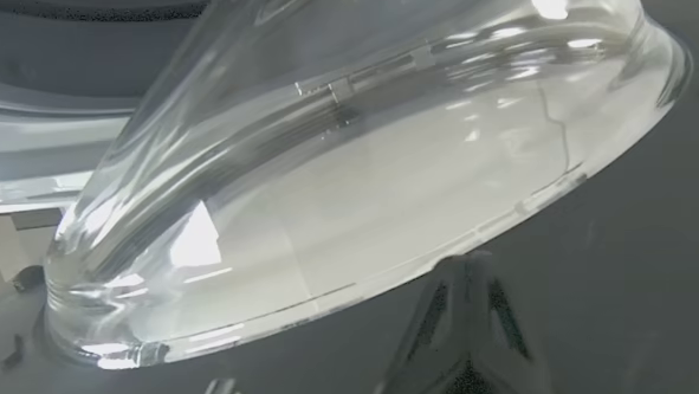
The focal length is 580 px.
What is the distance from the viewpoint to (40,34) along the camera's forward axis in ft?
1.055

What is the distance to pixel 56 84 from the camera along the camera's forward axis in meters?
0.323

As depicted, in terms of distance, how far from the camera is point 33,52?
313 millimetres

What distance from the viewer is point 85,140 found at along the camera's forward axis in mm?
387
